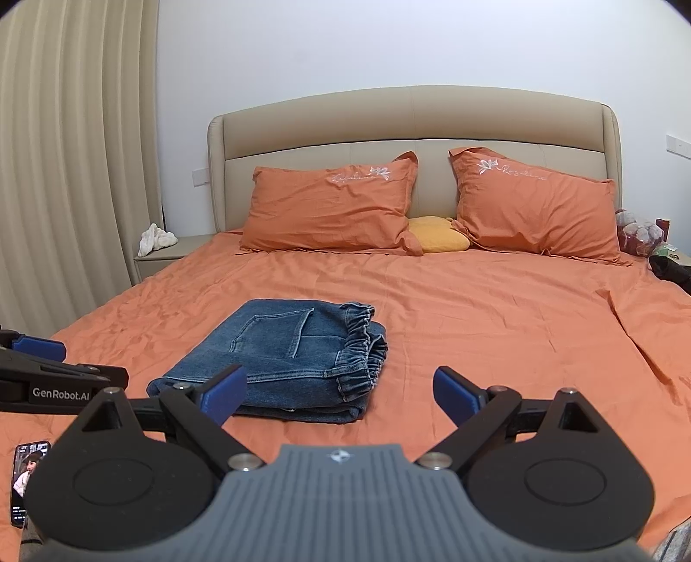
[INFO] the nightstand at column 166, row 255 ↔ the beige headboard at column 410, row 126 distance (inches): 50.3
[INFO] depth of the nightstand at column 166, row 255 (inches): 55.9
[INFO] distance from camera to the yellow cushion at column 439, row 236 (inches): 40.6
